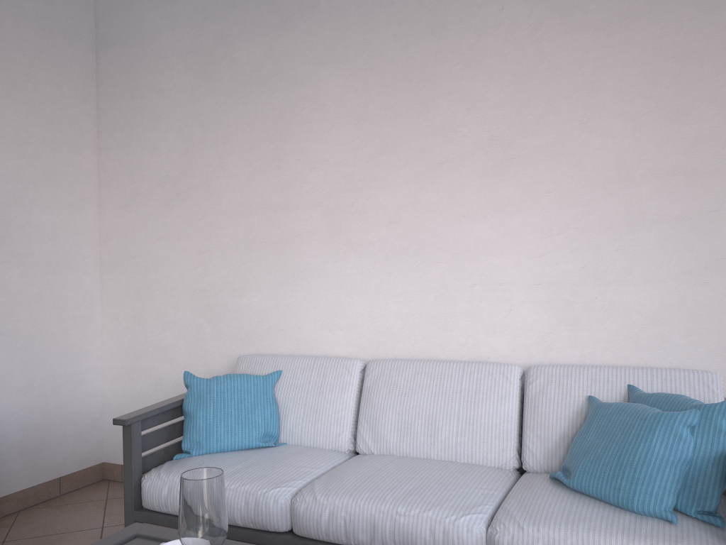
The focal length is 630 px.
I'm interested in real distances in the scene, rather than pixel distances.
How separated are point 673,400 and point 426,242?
1.18 m

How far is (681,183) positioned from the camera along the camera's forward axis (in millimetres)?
2328

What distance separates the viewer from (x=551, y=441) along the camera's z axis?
2232 millimetres

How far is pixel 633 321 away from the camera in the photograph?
2.40 meters

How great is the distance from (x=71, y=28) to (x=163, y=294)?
155 centimetres

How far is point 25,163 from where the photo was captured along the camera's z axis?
10.5 ft

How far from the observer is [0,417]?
3.03 m

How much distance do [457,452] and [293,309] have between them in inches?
42.9

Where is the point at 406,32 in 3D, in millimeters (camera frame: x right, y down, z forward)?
(194, -1063, 2792)

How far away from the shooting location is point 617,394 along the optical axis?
220 centimetres

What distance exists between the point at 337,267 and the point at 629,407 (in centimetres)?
143

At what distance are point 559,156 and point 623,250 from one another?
445mm

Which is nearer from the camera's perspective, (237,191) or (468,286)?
(468,286)

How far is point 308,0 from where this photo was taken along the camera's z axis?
3.01 meters

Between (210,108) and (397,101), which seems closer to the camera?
(397,101)

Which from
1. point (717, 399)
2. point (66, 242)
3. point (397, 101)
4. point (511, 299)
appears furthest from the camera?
point (66, 242)

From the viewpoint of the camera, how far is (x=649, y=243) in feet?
7.79

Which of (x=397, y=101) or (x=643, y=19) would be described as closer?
(x=643, y=19)

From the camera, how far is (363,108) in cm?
288

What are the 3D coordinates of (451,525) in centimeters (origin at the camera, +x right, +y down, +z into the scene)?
(26, 75, 187)

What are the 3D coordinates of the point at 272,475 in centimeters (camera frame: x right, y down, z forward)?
(-33, 73, 227)

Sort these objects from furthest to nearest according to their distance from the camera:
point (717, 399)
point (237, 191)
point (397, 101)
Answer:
point (237, 191), point (397, 101), point (717, 399)

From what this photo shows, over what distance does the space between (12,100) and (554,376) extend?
9.41ft
